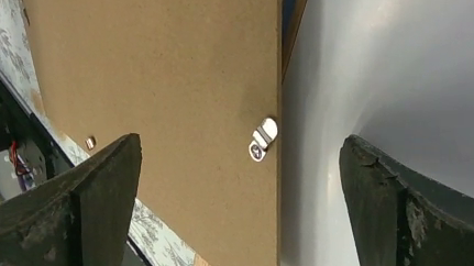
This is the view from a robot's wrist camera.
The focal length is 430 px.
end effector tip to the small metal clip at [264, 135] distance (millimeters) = 18
